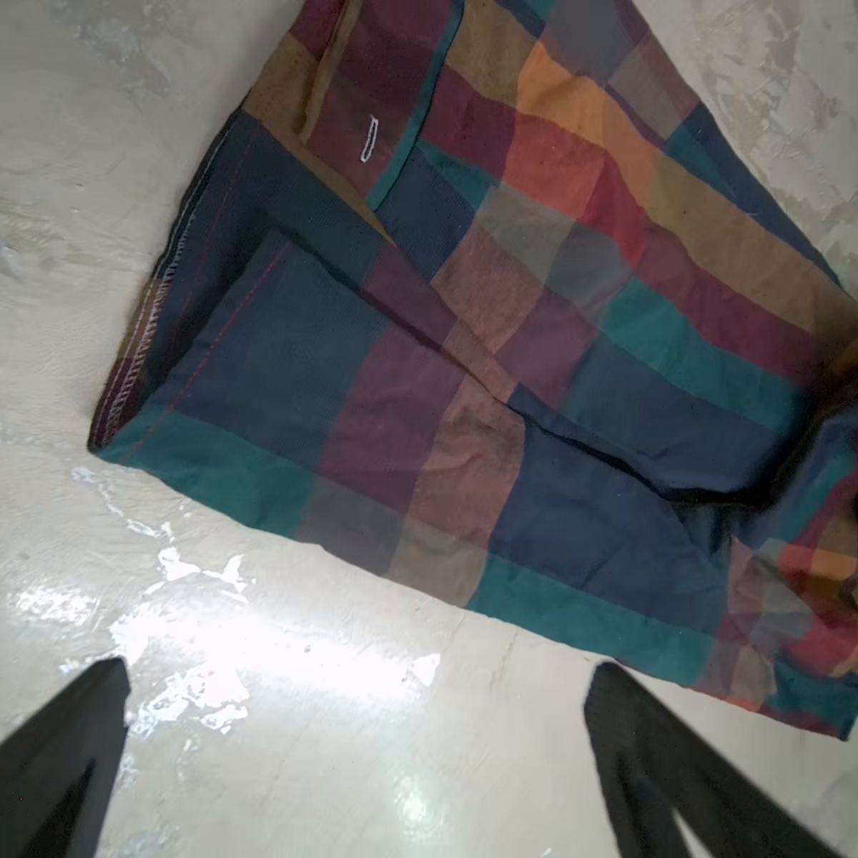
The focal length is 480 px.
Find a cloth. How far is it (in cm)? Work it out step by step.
Pixel: (500, 355)
Edge pixels: (487, 614), (689, 90)
Size in the image = sqrt((689 - 487)^2 + (614 - 90)^2) = 562 px
Actual size ≈ 29.3 cm
Distance = focal length * actual size / size in the image = 480 * 29.3 / 562 = 25.0 cm
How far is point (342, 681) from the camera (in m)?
0.251
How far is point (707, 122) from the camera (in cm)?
27.5
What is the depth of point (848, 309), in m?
0.318
